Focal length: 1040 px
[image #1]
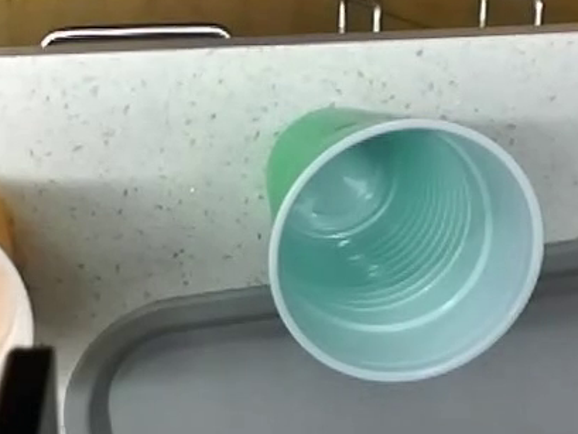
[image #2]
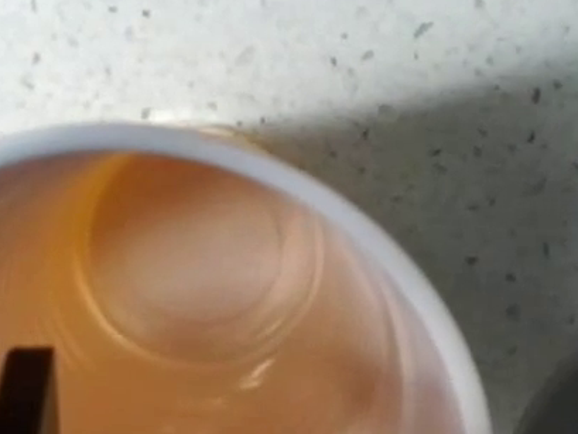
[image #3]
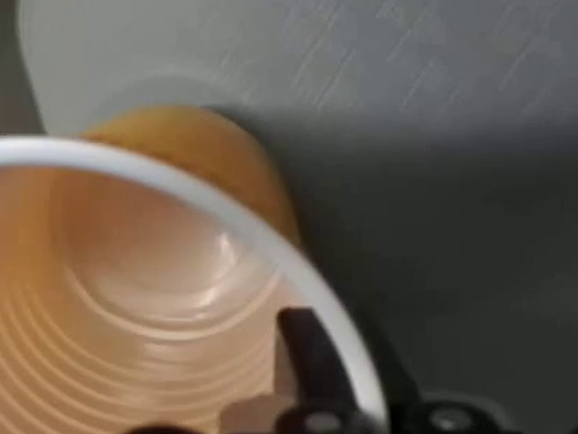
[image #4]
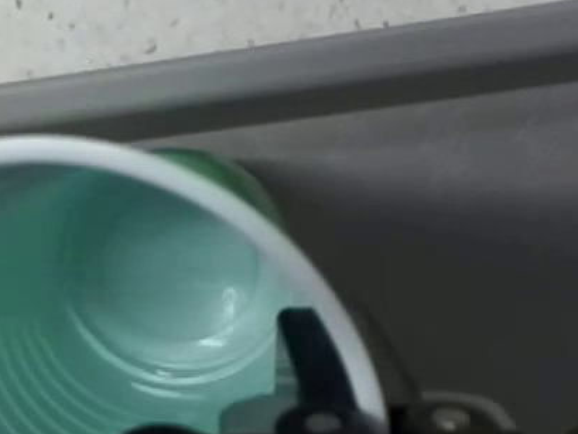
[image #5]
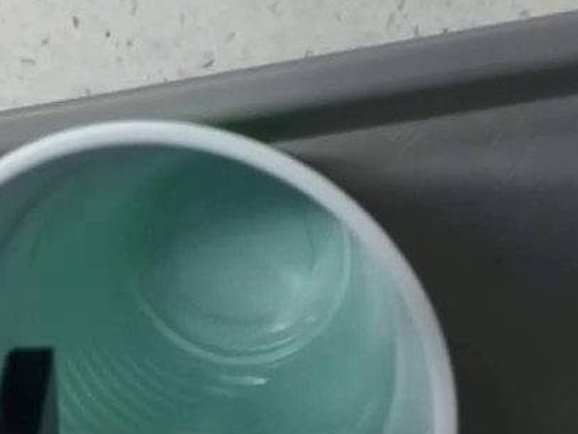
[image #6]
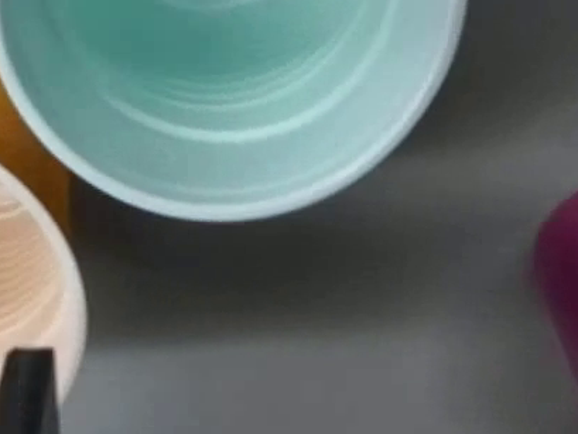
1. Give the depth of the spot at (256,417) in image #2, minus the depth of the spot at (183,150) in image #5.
-3.6 centimetres.
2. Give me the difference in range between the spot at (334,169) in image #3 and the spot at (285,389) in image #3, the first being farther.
9.9 centimetres.
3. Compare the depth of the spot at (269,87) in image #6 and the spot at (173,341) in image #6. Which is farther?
The spot at (173,341) in image #6.
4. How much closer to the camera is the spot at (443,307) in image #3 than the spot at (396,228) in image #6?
9.1 centimetres.
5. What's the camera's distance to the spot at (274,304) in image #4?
25.1 centimetres.
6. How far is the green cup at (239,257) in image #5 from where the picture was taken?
27.3 centimetres.
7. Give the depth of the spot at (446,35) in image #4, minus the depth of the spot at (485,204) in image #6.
-9.0 centimetres.
